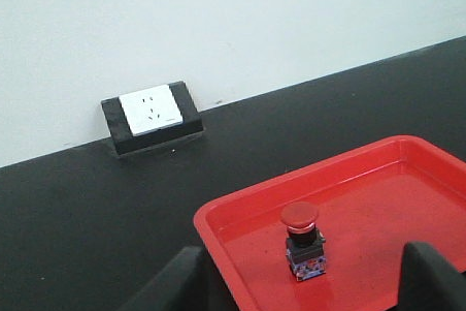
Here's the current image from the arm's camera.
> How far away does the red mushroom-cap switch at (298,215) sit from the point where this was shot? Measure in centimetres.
Depth: 50.4 centimetres.
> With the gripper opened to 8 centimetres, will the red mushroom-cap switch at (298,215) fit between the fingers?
yes
